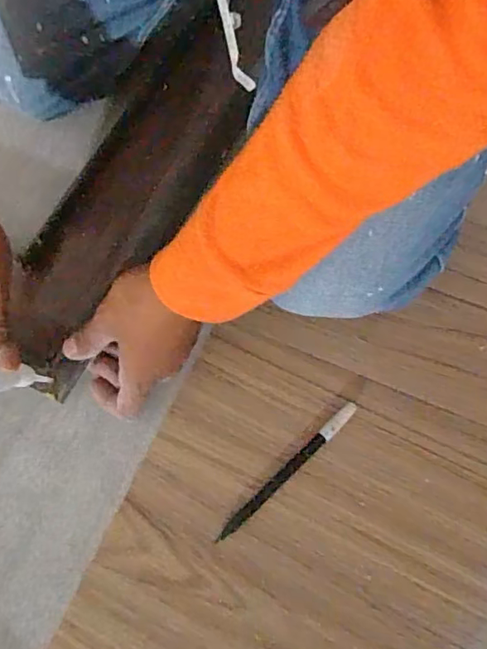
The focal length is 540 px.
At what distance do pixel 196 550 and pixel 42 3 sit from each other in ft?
1.429

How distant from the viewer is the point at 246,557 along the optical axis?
40.2cm

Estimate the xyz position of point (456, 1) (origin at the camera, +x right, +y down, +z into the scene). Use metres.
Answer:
(0.083, -0.125, 0.209)

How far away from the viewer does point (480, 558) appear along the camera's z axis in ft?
1.293

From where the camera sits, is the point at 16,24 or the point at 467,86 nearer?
the point at 467,86

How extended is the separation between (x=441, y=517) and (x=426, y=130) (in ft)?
0.956

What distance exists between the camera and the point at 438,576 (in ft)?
1.286

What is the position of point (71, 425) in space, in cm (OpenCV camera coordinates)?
(-14.1, 8.3, 44.0)

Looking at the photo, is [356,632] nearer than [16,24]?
Yes

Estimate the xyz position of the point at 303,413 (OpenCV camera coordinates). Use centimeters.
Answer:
(4.8, 7.2, 43.5)

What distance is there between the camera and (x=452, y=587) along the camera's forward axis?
390mm

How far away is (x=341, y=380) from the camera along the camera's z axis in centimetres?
44.2

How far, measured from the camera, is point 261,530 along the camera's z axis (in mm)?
409

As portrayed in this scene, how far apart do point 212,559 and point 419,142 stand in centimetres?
31.9

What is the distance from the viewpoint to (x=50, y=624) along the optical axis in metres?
0.391

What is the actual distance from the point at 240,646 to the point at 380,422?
0.194 m

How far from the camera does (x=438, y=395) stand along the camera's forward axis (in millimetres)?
440

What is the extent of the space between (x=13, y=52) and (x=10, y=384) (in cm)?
27.6

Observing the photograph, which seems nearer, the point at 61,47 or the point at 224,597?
the point at 224,597

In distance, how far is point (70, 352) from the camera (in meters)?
0.416

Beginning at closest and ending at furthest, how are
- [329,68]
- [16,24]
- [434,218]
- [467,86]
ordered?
[467,86] < [329,68] < [434,218] < [16,24]

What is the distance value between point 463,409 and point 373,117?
278mm

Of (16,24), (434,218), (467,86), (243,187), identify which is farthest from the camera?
(16,24)
